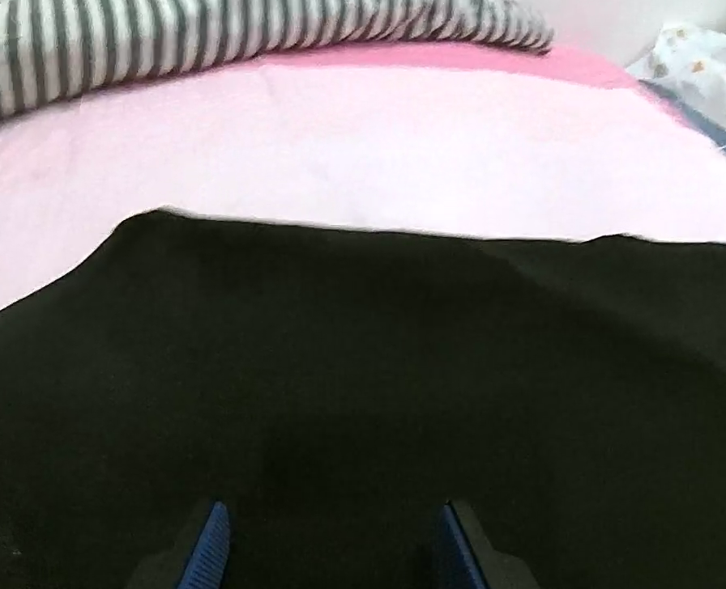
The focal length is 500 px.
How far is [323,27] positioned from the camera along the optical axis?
389 mm

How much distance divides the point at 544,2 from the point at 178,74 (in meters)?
0.544

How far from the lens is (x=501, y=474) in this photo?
0.490 ft

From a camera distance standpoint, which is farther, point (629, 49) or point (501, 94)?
point (629, 49)

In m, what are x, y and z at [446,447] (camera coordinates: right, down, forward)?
(0.027, 0.049, 0.153)

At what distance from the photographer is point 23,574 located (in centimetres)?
10.3

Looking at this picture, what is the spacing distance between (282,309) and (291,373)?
0.093 ft

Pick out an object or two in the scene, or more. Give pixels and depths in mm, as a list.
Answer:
- black pants (328, 383): 161 mm
- striped blanket (85, 43): 281 mm
- bed (247, 156): 270 mm

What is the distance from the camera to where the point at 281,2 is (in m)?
0.355

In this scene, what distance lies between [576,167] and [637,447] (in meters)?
0.223

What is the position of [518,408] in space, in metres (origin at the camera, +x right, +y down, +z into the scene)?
(0.055, 0.039, 0.167)

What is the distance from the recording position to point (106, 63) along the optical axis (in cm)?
30.2

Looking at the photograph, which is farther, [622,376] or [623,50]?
[623,50]

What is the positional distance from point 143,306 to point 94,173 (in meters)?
0.130

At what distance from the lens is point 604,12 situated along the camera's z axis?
649 millimetres

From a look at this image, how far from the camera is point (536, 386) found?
0.575 ft

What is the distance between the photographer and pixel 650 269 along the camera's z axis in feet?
0.815

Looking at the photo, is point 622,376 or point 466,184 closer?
point 622,376
